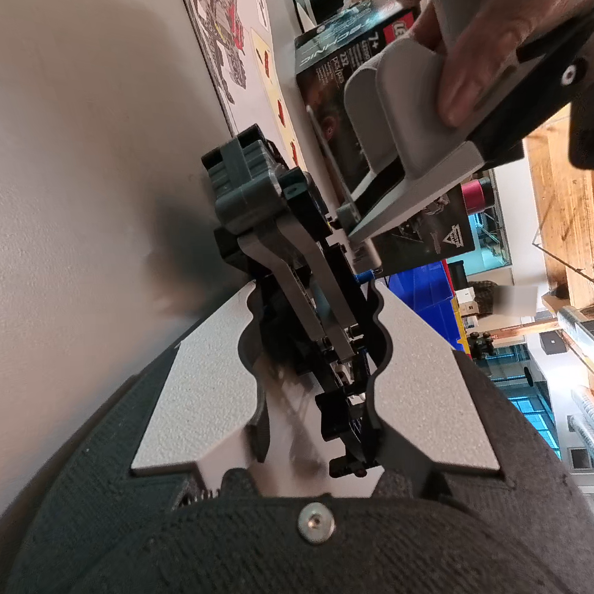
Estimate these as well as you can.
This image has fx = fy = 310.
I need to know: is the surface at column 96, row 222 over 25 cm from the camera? no
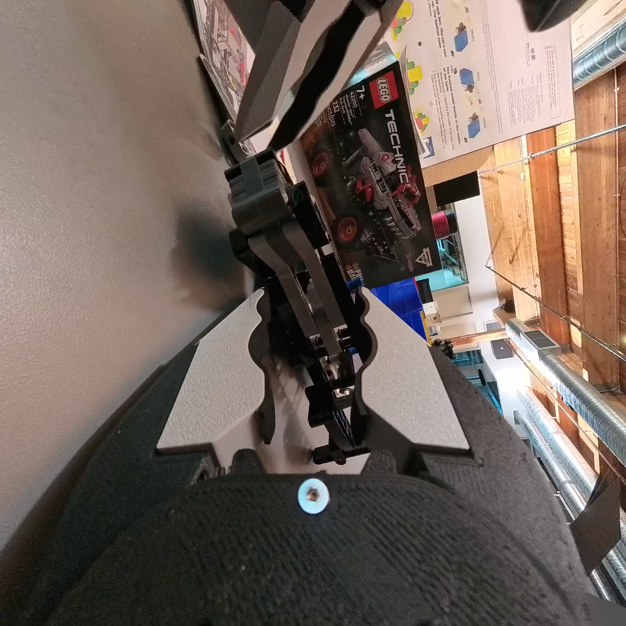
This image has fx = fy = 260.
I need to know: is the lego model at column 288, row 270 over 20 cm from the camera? no
